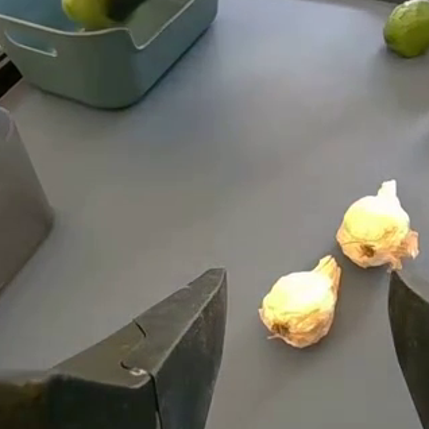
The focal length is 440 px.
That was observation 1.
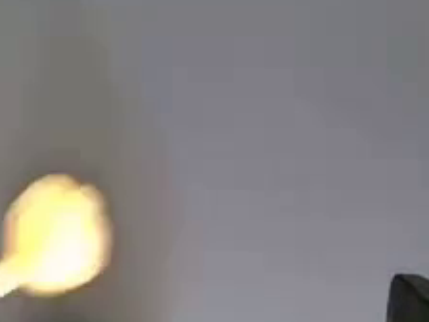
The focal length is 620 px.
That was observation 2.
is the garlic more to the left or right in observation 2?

left

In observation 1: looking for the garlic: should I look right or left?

right

